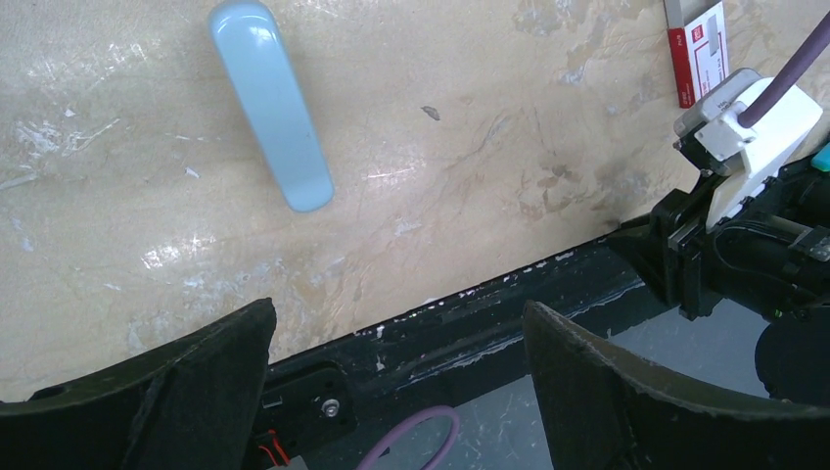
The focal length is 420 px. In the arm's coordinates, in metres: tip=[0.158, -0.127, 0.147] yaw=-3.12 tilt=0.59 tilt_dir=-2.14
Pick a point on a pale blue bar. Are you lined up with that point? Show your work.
Pale blue bar: pixel (243, 24)
Spot straight below the gripper: (331, 203)
Gap right in the image ≈ -0.040 m
Gap up in the image ≈ 0.096 m
Image right, in the arm's axes = (cos(yaw), sin(yaw)) = (cos(-3.12), sin(-3.12)) = (-1.000, -0.022)
Image up, in the arm's axes = (-sin(yaw), cos(yaw)) = (0.022, -1.000)
Move = gap right × image right + gap up × image up = -0.040 × (-1.000, -0.022) + 0.096 × (0.022, -1.000) = (0.042, -0.095) m
New position = tip + move = (0.158, -0.127) + (0.042, -0.095) = (0.200, -0.222) m
Distance to move = √(0.042² + (-0.095)²) = 0.104 m
Lined up (within 0.02 m)? 0.104 ≥ 0.02, so no
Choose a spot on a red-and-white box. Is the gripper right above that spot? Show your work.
Red-and-white box: pixel (693, 61)
Spot straight below the gripper: (331, 203)
Gap right in the image ≈ 0.274 m
Gap up in the image ≈ 0.092 m
Image right, in the arm's axes = (cos(yaw), sin(yaw)) = (cos(-3.12), sin(-3.12)) = (-1.000, -0.022)
Image up, in the arm's axes = (-sin(yaw), cos(yaw)) = (0.022, -1.000)
Move = gap right × image right + gap up × image up = 0.274 × (-1.000, -0.022) + 0.092 × (0.022, -1.000) = (-0.272, -0.098) m
New position = tip + move = (0.158, -0.127) + (-0.272, -0.098) = (-0.114, -0.225) m
Distance to move = √((-0.272)² + (-0.098)²) = 0.289 m
Lined up (within 0.02 m)? 0.289 ≥ 0.02, so no
